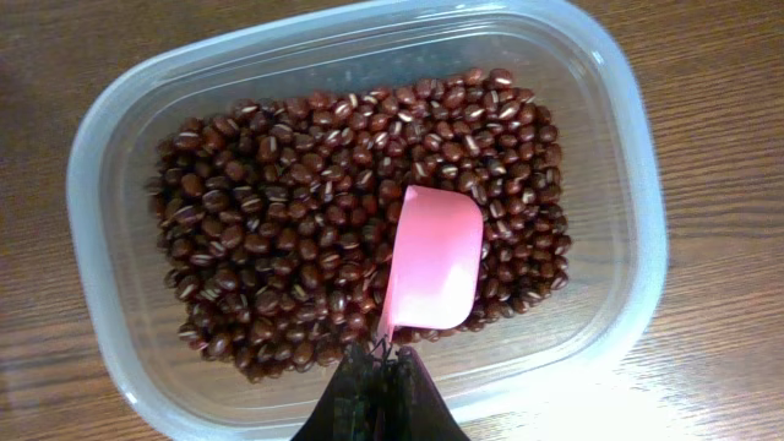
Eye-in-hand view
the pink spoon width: 2.5 centimeters.
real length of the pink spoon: 4.1 centimeters.
